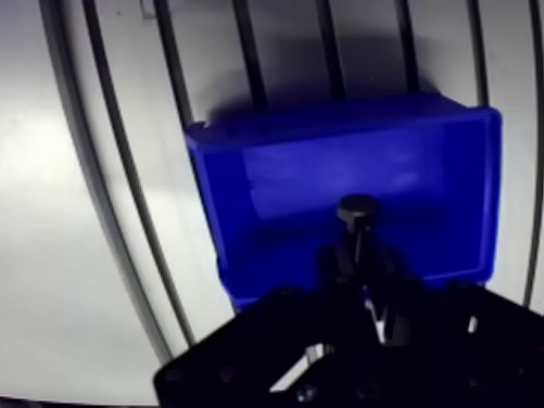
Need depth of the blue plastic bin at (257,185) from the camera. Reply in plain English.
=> The range from the camera to the blue plastic bin at (257,185) is 282 mm.
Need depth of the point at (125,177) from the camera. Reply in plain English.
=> The range from the camera to the point at (125,177) is 286 mm.
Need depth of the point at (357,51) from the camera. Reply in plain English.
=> The range from the camera to the point at (357,51) is 246 mm.
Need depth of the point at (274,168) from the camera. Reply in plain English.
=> The range from the camera to the point at (274,168) is 277 mm.
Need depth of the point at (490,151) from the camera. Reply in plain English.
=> The range from the camera to the point at (490,151) is 194 mm.
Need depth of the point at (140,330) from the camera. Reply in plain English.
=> The range from the camera to the point at (140,330) is 326 mm.
